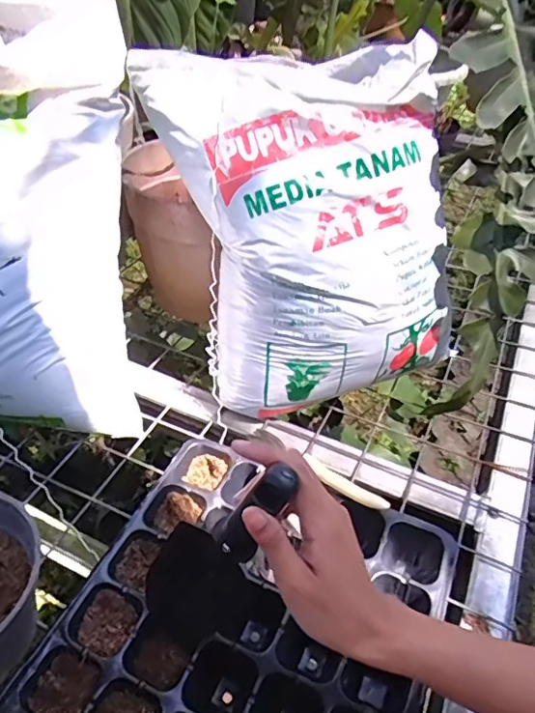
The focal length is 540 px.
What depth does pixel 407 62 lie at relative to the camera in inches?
18.84

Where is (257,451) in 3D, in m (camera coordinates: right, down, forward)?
(-0.006, 0.054, 0.302)

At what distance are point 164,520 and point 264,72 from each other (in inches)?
16.66

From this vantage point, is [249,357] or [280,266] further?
[249,357]

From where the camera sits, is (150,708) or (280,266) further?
(280,266)

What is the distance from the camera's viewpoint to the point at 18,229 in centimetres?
46.6

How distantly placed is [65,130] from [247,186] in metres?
0.162

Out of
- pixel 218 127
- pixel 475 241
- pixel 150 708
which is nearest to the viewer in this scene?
pixel 150 708

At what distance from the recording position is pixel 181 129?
47.9 cm

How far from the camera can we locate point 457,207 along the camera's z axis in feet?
1.744

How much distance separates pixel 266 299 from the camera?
508 millimetres

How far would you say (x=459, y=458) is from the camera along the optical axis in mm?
1637

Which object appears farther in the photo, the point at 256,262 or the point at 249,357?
the point at 249,357

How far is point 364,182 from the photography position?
0.485 metres

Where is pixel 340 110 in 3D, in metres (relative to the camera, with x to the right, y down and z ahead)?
(0.066, -0.221, 0.484)

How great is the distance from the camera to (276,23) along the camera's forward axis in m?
0.941

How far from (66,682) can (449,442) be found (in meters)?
1.446

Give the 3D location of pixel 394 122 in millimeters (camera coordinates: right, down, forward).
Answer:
(118, -218, 501)

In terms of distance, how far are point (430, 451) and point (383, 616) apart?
142.3cm

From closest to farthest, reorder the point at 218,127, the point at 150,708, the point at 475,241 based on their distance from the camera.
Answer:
the point at 150,708 → the point at 218,127 → the point at 475,241

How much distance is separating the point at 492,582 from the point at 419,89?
1.479 ft

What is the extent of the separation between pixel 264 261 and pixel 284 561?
10.77 inches

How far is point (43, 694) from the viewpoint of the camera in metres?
0.396
